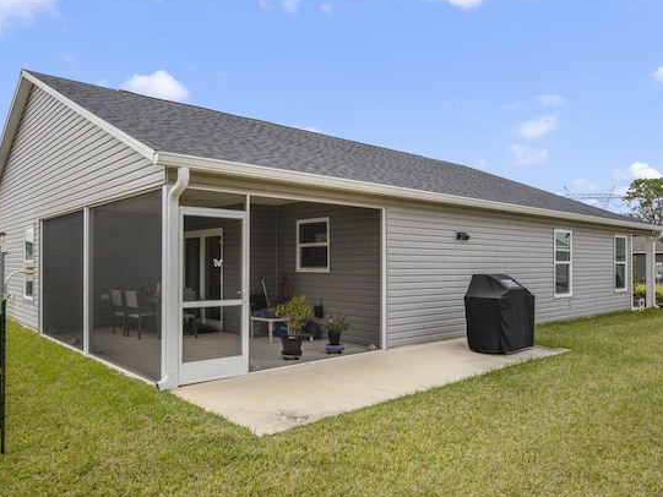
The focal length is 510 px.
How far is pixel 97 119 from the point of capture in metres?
6.62

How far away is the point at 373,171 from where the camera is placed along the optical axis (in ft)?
27.5

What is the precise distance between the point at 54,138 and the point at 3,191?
4.79 meters

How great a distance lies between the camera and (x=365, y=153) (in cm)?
1055

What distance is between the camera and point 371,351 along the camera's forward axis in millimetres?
7728

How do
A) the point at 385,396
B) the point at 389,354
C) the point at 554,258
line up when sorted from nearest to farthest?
the point at 385,396
the point at 389,354
the point at 554,258

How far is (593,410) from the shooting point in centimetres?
472

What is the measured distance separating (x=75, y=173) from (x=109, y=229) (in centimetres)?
184

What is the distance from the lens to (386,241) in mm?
7742

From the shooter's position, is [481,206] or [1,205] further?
[1,205]

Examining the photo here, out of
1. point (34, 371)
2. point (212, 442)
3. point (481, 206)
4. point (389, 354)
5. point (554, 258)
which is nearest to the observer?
point (212, 442)

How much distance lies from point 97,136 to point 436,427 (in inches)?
234

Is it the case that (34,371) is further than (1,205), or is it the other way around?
(1,205)

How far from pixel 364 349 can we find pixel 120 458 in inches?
192

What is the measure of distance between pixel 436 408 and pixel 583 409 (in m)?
1.35

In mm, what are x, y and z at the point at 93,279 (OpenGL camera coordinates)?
(-3406, -447, -7213)

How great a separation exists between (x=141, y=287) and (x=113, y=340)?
1.19m

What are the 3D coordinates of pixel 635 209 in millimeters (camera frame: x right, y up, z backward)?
(38042, 4842, -63879)

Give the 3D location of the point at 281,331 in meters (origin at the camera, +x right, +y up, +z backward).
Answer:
(-0.90, -1.48, -9.07)

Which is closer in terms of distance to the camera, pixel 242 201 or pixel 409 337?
pixel 242 201

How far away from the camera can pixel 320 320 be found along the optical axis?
30.2 feet

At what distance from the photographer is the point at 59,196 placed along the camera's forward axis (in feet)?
28.4

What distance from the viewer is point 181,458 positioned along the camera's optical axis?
11.7ft
